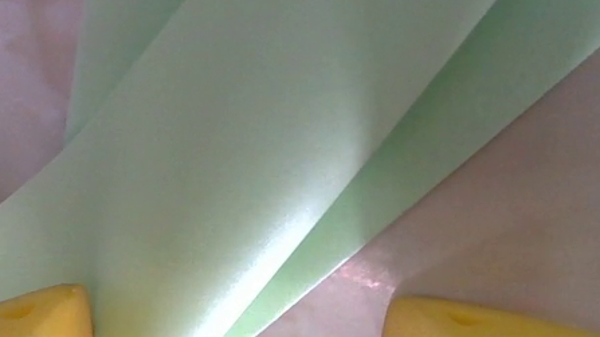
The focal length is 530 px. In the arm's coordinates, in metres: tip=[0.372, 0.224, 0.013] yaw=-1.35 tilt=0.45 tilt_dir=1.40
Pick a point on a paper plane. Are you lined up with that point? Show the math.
Paper plane: pixel (297, 108)
Going straight down, the gripper lands at: (260, 311)
Offset right in the picture ≈ 0.007 m
Offset up in the picture ≈ 0.039 m
Picture right, in the arm's axes = (cos(yaw), sin(yaw)) = (cos(-1.35), sin(-1.35)) = (0.219, -0.976)
Picture up, in the arm's axes = (-sin(yaw), cos(yaw)) = (0.976, 0.219)
Move = offset right × picture right + offset up × picture up = 0.007 × (0.219, -0.976) + 0.039 × (0.976, 0.219) = (0.040, 0.002) m
New position = tip + move = (0.372, 0.224) + (0.040, 0.002) = (0.412, 0.226) m
Distance to move = √(0.040² + 0.002²) = 0.040 m
Lined up (within 0.02 m)? 0.040 ≥ 0.02, so no
